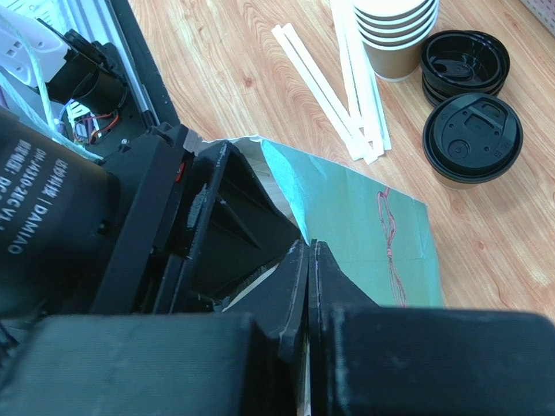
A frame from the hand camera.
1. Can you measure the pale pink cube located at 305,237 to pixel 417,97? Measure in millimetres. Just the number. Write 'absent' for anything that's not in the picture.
absent
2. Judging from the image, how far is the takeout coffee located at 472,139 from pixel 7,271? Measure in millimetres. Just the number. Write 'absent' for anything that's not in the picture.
343
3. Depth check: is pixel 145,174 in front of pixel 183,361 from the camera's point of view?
no
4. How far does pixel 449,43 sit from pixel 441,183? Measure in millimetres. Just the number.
157
